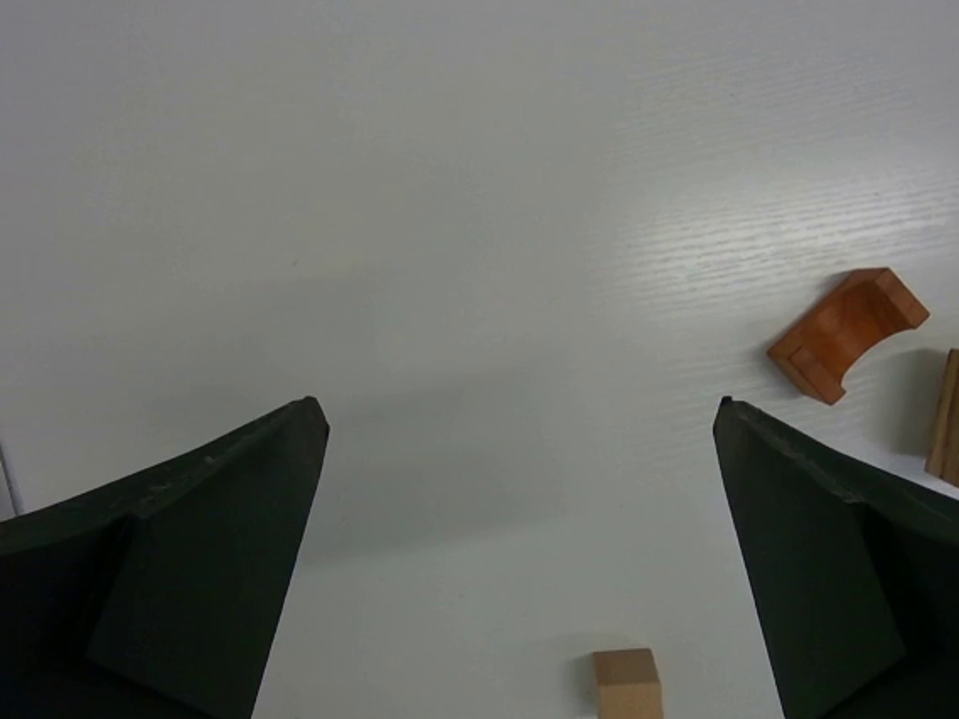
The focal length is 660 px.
Q1. Toward the tan cube located at (627, 689) in the image: is the arch located at (848, 332) moved up or down?
(A) down
(B) up
A1. A

Q2. gripper right or left of the tan cube located at (627, 689)?
(A) left
(B) right
A2. A

Q3. To avoid a collision with the arch located at (848, 332), should the gripper sidestep left or right?
(A) right
(B) left
A3. B

